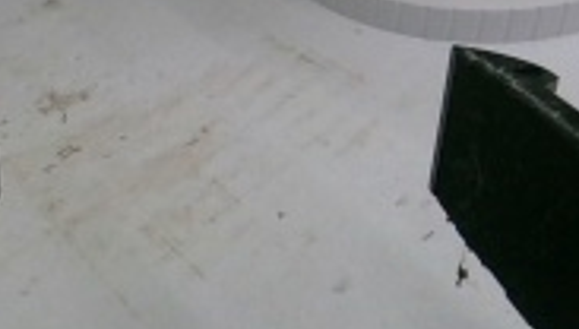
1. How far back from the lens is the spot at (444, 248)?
0.215 m
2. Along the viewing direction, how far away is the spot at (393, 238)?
0.218 m
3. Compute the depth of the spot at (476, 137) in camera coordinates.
0.108 m
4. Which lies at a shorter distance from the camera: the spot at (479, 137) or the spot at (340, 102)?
The spot at (479, 137)
